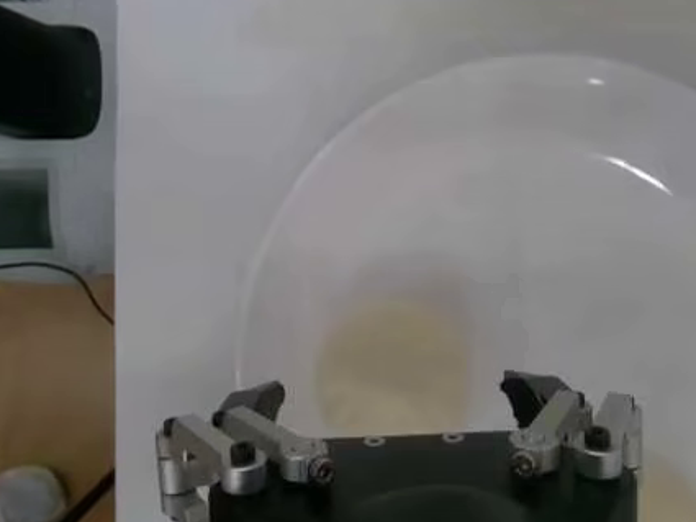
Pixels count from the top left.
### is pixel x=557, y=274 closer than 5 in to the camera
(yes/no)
No

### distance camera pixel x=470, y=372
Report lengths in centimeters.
28.5

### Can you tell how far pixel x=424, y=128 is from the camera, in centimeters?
28.2

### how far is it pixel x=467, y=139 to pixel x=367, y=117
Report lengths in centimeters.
5.4

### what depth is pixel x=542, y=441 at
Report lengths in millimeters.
150

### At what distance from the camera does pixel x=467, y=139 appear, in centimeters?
28.4

